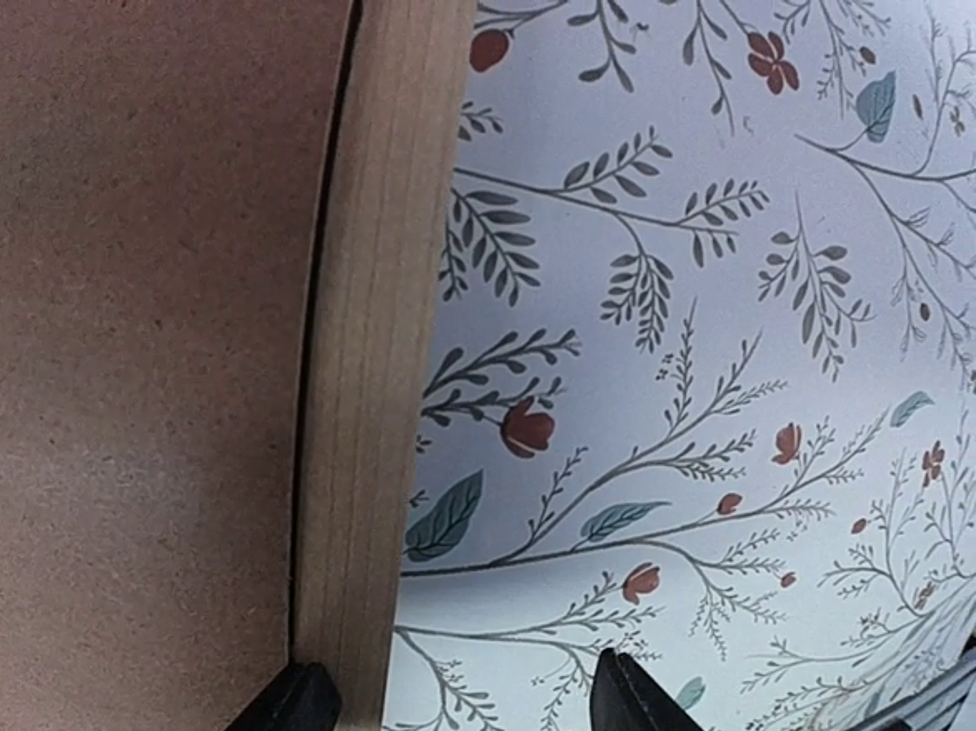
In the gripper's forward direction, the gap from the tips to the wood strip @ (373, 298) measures 0.017m.
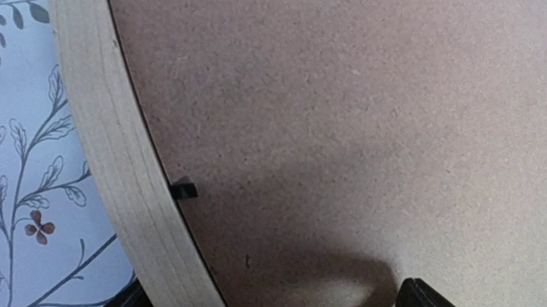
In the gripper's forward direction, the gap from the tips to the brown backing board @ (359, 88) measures 0.039m.
